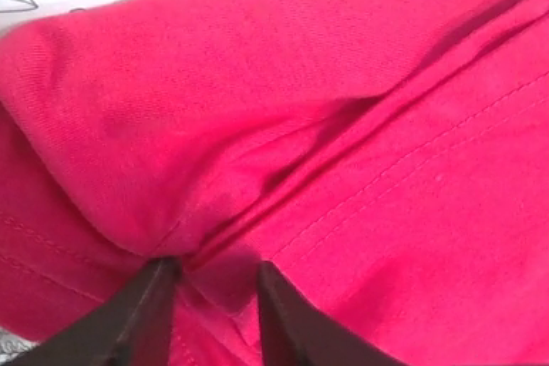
Estimate the distance from the camera to the crimson cloth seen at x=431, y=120. Reply in plain English. Around 150 millimetres.
Is the gripper pointing at the crimson cloth tightly enough, meaning within 30 millimetres? True or false? False
